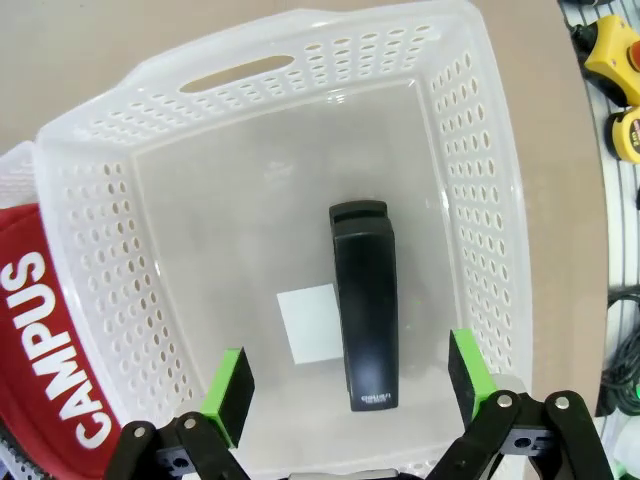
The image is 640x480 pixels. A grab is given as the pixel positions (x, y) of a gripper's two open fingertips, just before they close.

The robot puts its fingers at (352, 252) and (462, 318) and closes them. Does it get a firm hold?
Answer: No

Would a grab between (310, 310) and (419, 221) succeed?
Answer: Yes

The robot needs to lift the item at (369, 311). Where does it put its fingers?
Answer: [[322, 306], [409, 296]]

